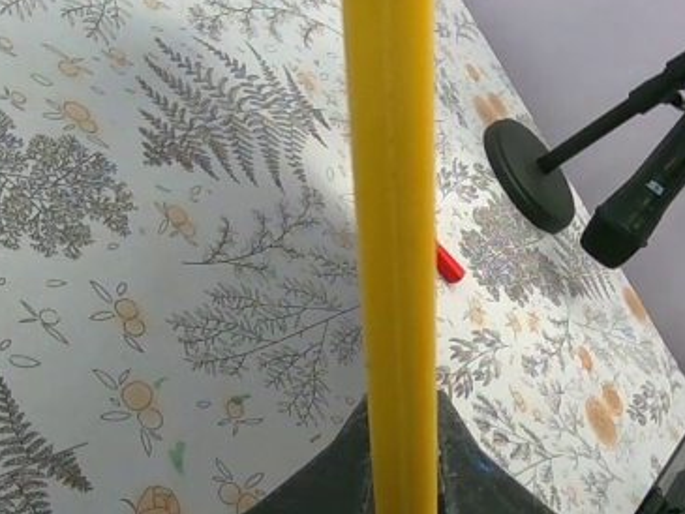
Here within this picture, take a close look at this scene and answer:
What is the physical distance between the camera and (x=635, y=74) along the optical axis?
0.753 metres

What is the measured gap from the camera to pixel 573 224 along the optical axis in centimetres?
69.5

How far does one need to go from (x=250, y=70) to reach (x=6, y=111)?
0.167 meters

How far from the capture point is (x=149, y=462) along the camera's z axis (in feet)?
0.874

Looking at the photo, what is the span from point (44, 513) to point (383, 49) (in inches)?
8.93

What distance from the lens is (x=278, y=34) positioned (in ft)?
1.607

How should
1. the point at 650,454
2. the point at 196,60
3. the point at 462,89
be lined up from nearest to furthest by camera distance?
the point at 196,60
the point at 650,454
the point at 462,89

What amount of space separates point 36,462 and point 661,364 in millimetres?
599

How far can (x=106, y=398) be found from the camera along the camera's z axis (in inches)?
10.59

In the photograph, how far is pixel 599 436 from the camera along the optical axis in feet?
1.691

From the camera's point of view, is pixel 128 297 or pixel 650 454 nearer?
pixel 128 297

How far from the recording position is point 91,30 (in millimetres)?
368

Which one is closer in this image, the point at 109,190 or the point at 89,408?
the point at 89,408

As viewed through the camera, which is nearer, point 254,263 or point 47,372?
point 47,372

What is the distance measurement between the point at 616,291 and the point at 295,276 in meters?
0.427

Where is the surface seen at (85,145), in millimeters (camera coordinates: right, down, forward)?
(-108, -46, 327)

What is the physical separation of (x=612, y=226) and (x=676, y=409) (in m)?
0.219

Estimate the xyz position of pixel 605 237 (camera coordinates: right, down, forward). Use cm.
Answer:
(20.6, -1.6, 56.1)

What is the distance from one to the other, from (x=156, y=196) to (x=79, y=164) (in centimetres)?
3.5

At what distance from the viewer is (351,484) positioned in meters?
0.091

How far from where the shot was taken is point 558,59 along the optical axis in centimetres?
79.9

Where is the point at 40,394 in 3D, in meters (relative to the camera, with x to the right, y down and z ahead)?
(-0.100, 0.046, 0.253)

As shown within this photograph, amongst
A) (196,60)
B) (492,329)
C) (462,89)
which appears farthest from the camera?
(462,89)
